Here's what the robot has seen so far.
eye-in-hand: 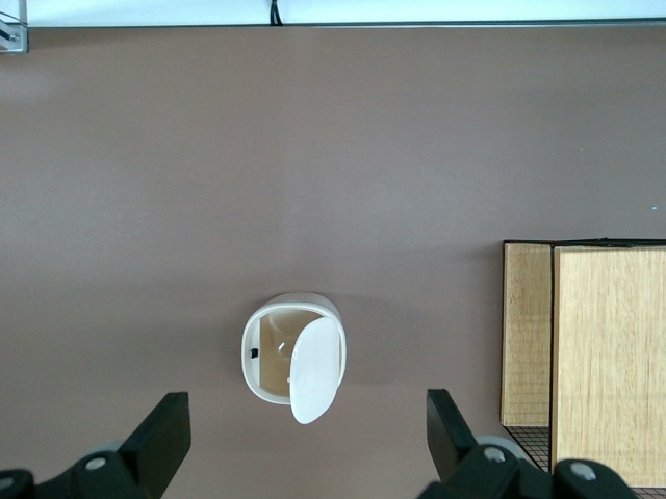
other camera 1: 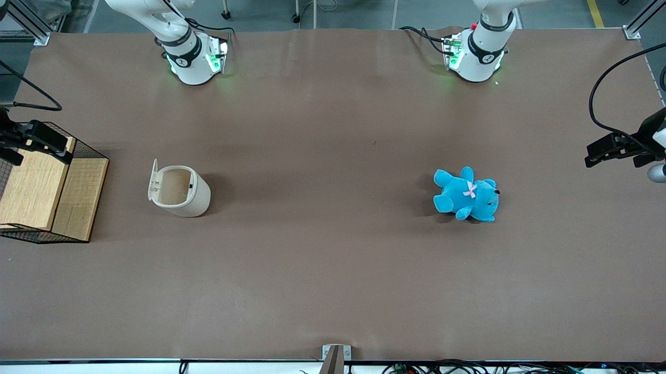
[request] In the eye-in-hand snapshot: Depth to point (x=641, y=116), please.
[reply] 0.626m
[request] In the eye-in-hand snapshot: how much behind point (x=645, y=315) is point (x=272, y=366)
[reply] 0.139m
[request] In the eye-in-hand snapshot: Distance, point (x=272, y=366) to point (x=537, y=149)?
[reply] 0.535m
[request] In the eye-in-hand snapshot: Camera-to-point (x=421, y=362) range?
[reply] 0.646m
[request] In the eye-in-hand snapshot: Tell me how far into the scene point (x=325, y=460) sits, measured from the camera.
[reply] 0.654m
